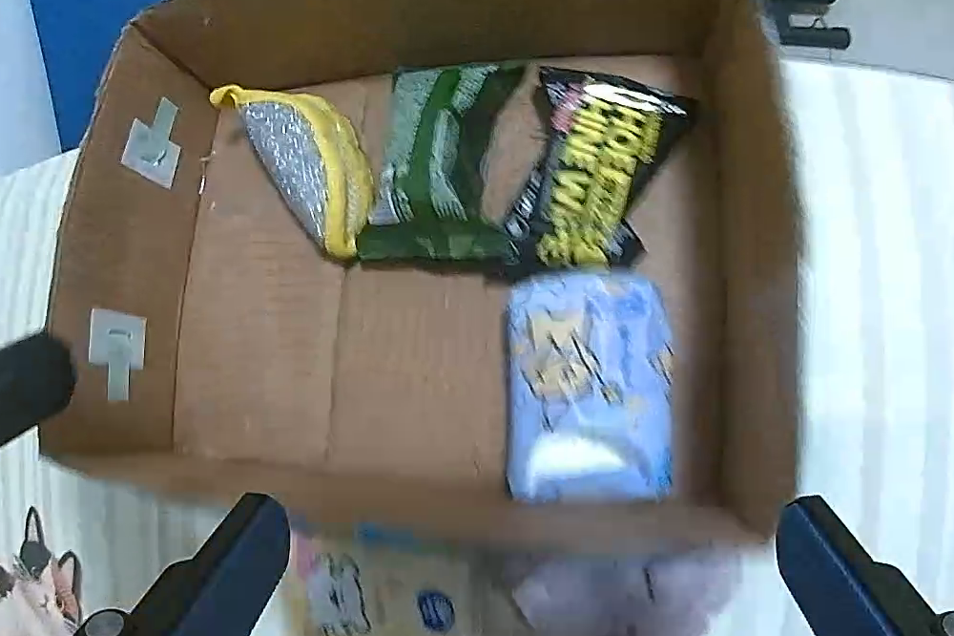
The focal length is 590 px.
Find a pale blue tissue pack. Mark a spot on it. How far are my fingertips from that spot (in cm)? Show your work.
Where the fingertips would meet: pixel (538, 491), depth ~ 12.9 cm
Pale blue tissue pack: pixel (591, 343), depth ~ 24.7 cm
Forward = object depth - fingertip depth = 24.7 - 12.9 = 11.8 cm
Right of the fingertips ~ 2.3 cm
Down from the fingertips ~ -3.1 cm
Straight-line distance = sqrt(forward**2 + right**2 + down**2) = sqrt(11.8**2 + 2.3**2 + (-3.1)**2) = 12.4 cm
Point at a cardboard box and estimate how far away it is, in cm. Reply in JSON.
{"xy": [346, 395], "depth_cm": 30.1}
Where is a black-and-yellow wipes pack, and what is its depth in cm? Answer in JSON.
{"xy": [617, 128], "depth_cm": 26.6}
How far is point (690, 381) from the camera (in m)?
0.272
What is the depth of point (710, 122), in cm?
27.9
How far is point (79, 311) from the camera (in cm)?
24.7
